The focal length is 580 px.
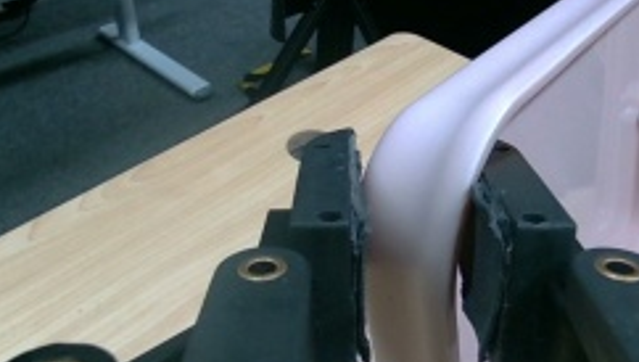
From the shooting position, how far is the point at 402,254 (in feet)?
0.311

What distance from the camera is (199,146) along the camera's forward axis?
52.8 centimetres

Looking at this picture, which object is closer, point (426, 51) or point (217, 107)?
point (426, 51)

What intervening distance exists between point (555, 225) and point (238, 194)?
1.366 ft

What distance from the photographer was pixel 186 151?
0.521 m

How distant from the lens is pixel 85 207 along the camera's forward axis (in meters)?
0.464

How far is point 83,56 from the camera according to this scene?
6.420 ft

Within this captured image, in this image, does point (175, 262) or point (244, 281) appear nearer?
point (244, 281)

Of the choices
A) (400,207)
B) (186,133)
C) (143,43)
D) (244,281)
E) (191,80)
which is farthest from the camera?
(143,43)

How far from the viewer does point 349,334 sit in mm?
86

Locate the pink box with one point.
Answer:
(598, 138)

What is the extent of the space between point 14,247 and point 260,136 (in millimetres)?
218

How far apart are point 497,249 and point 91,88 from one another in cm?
190.4

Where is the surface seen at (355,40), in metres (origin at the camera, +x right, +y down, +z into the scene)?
(0.110, -0.421, 1.733)

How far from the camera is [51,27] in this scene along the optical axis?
2090 mm

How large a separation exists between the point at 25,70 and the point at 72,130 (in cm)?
38.4

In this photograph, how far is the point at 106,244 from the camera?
17.16 inches

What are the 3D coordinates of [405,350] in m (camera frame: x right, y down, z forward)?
(0.016, 0.030, 0.102)
